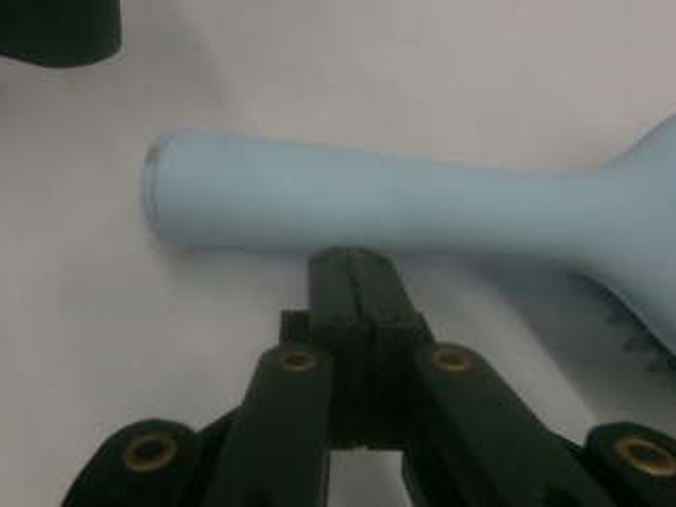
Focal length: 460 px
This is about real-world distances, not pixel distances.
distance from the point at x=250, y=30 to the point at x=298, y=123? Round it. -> About 5 centimetres, straight-line.
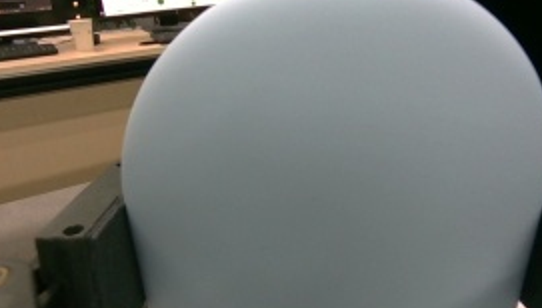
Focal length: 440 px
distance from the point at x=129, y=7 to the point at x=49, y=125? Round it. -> About 62 centimetres, straight-line.
